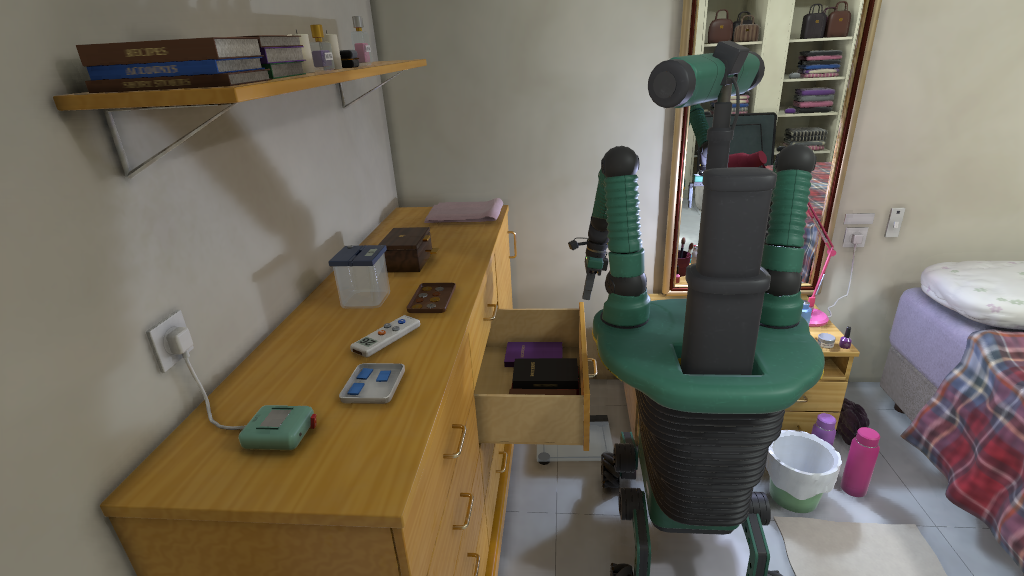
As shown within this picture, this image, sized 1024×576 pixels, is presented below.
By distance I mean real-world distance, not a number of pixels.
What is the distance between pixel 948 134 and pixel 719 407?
1.631 m

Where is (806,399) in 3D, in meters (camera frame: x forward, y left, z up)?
(1.935, -1.057, -0.400)

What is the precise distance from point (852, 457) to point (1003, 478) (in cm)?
37.9

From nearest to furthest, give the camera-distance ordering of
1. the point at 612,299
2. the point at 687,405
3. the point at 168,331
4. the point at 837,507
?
the point at 168,331
the point at 687,405
the point at 612,299
the point at 837,507

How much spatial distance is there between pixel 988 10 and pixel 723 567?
2039mm

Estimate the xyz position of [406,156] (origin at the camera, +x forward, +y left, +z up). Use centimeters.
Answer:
(220.6, 43.2, 53.8)

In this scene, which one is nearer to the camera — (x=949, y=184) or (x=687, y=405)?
(x=687, y=405)

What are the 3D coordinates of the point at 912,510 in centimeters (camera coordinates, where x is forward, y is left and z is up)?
(179.7, -133.6, -74.2)

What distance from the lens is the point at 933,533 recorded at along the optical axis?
5.620ft

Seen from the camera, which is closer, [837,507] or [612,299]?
[612,299]

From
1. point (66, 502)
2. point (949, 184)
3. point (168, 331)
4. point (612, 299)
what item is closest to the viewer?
point (66, 502)

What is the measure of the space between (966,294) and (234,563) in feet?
7.295

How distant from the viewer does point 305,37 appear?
1046mm

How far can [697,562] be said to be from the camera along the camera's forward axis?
166.1cm

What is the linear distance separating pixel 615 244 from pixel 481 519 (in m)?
0.850

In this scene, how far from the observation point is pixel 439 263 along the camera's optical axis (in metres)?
1.651

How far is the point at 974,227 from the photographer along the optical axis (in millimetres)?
2122

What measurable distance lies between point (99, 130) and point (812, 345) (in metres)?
1.513

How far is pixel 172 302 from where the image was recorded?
97.8 cm

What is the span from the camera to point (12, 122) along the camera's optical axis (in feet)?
2.288

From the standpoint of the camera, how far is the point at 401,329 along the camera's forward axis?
123.7 centimetres

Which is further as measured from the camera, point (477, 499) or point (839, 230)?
point (839, 230)

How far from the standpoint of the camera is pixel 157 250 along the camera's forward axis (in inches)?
37.11
